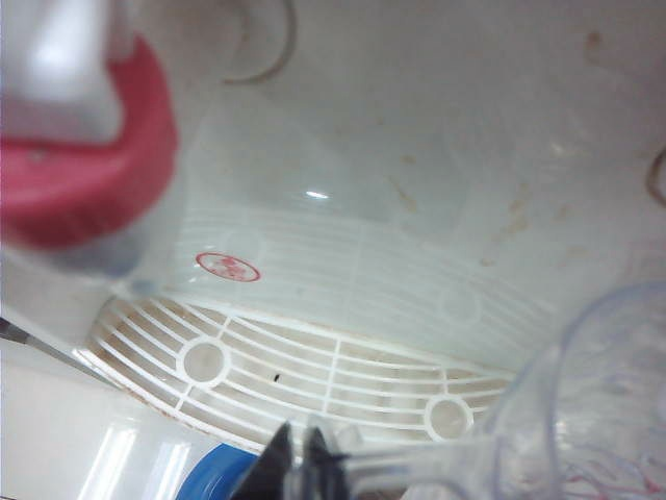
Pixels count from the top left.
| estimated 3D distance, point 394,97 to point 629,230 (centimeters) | 7 |
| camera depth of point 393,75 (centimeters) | 8 |
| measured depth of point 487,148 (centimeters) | 10 |
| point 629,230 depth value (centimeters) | 11 |
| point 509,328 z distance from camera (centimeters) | 19 |
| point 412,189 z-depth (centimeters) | 11 |
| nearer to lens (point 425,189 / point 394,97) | point 394,97 |
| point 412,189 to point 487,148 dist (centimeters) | 2 |
